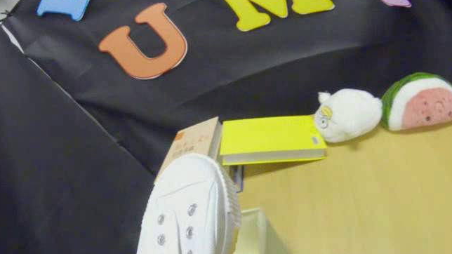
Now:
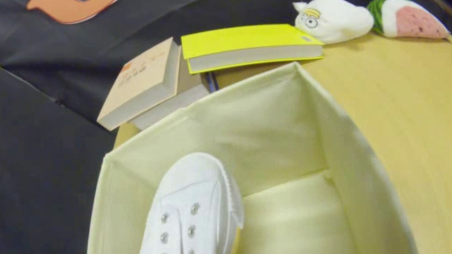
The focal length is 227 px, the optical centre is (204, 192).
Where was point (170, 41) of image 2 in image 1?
[215, 121]
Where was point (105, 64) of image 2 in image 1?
[163, 122]
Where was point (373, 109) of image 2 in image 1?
[341, 210]
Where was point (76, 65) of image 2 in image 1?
[138, 117]
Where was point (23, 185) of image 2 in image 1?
[78, 206]
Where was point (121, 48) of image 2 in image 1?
[177, 111]
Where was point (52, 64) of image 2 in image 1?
[118, 110]
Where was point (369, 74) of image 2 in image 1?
[355, 176]
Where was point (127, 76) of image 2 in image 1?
[180, 149]
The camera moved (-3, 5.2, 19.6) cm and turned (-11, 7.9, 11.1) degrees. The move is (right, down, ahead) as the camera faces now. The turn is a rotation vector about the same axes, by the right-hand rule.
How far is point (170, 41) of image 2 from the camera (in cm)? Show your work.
In image 1: (215, 121)
Lens distortion: too large to triangulate
Depth by eye ≈ 41.0 cm
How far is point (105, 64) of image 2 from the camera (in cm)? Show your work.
In image 1: (163, 122)
Lens distortion: too large to triangulate
Depth by eye ≈ 58.9 cm
